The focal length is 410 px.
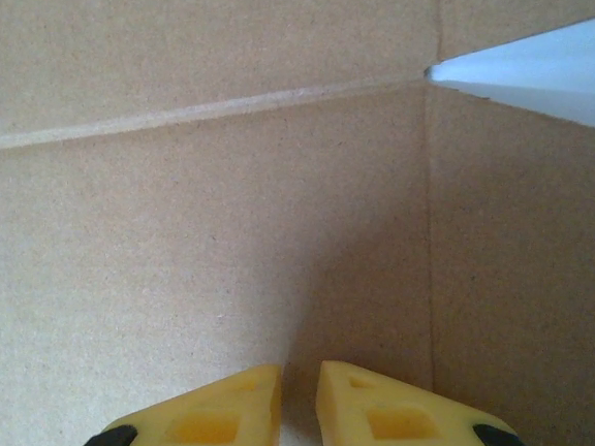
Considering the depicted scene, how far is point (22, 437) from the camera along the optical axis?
5.16 inches

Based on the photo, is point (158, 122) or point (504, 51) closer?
point (504, 51)

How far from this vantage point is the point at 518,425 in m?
0.08

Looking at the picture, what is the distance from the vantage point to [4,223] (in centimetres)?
12.7

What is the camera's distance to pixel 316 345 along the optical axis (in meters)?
0.09

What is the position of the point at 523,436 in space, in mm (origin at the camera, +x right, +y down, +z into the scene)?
(44, 41, 77)

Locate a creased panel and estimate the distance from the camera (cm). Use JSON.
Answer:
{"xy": [171, 241], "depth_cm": 9.9}

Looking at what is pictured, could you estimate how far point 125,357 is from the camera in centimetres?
11.3

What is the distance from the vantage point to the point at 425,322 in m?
0.08

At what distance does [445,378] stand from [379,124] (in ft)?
0.17

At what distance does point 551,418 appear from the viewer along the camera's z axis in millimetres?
75

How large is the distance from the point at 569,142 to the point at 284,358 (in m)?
0.07

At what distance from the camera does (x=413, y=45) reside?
78 millimetres

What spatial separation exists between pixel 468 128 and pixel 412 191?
15 millimetres

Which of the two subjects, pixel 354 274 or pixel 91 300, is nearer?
pixel 354 274

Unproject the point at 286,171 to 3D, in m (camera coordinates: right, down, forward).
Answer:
(-0.002, -0.011, 0.089)

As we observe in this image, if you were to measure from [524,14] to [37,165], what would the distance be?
0.424ft

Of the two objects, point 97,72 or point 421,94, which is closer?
point 421,94
